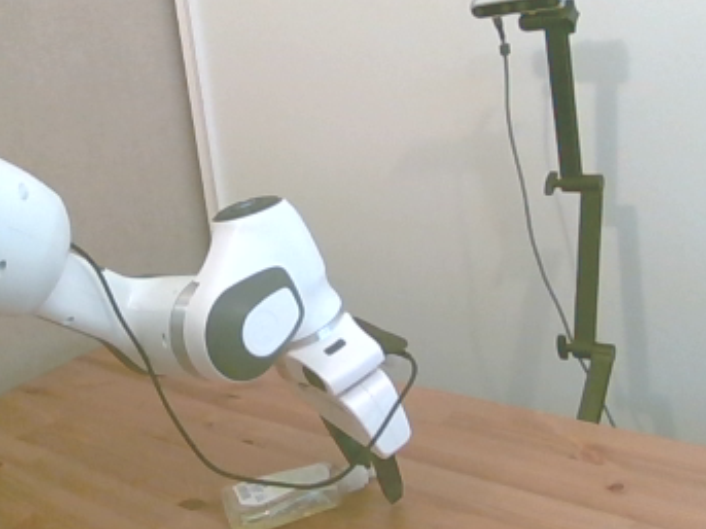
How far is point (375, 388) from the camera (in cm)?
73.2
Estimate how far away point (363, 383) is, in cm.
73.5
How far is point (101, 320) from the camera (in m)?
0.72
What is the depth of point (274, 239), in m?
0.72
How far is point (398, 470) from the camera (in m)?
0.81
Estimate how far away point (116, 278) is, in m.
0.74
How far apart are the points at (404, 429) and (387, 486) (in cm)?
10.3
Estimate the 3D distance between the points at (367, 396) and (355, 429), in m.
0.06
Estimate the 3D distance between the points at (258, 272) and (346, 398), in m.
0.14
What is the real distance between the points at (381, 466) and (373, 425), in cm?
9.1
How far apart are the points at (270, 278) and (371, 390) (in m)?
0.14
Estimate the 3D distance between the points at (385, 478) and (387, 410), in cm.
11.1
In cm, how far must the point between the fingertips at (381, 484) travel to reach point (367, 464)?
3.5
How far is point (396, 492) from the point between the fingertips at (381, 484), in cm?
4.7
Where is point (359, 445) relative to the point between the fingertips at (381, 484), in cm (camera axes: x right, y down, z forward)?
-2.2, -3.6, 2.1
